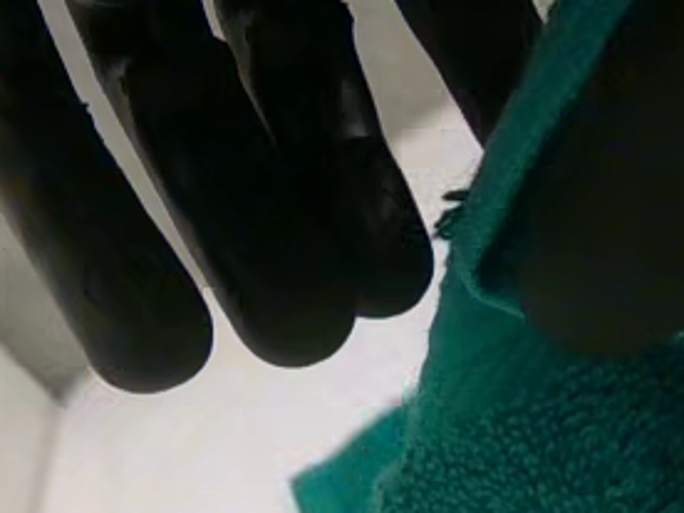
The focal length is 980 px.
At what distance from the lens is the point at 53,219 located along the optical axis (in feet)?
0.40

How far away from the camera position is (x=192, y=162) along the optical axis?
13.0 cm

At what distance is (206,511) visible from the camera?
18.19 inches

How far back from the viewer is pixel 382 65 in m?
0.72

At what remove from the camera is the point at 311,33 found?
0.14m

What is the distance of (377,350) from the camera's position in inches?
18.96

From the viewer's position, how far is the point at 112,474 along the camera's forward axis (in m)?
0.57

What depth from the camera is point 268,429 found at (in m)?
0.49
